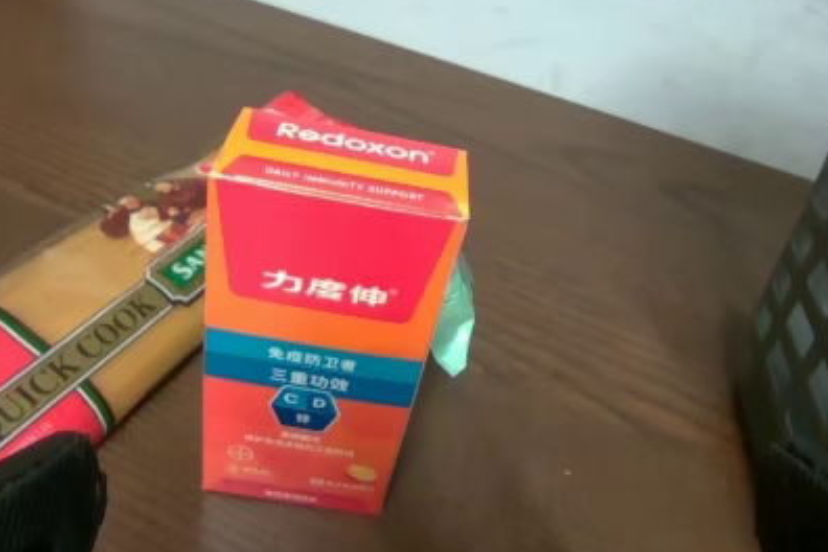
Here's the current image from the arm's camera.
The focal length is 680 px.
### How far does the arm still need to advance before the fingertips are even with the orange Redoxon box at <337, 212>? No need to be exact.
About 9cm, forward only.

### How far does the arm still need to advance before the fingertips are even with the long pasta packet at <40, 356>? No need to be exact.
About 13cm, forward only.

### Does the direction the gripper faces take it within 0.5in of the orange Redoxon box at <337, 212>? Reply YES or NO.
NO

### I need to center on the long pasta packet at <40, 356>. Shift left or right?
My answer: left.

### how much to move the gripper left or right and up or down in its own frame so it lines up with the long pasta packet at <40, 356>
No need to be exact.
Shift 14cm left and 8cm down.

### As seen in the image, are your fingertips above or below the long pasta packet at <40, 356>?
The fingertips appear below the long pasta packet at <40, 356> in the image.

